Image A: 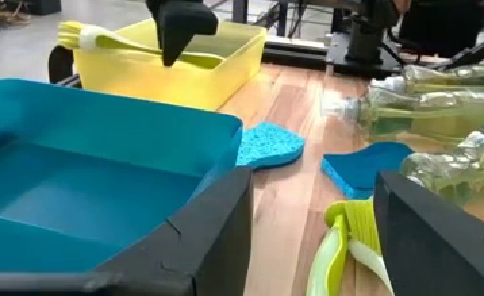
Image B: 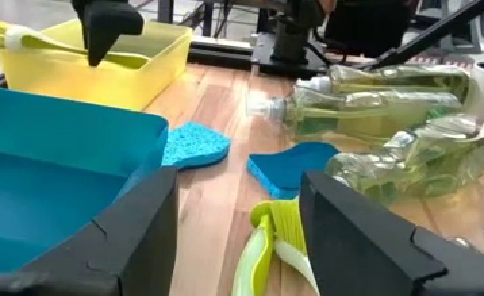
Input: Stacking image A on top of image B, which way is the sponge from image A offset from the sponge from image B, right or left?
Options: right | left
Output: right
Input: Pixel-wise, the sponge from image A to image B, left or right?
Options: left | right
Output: left
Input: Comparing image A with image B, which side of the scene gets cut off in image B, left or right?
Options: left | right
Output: left
